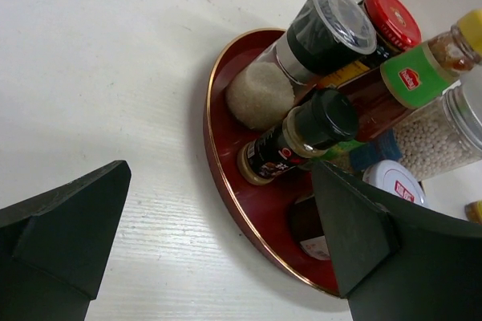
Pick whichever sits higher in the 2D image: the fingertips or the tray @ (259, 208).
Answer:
the fingertips
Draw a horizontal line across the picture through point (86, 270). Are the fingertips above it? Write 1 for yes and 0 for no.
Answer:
1
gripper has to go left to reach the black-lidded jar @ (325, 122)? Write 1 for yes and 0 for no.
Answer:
0
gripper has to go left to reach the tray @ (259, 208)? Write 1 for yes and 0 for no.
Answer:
0
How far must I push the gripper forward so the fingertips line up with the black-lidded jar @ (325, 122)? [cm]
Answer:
5.1 centimetres
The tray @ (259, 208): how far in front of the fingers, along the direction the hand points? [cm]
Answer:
4.1 centimetres
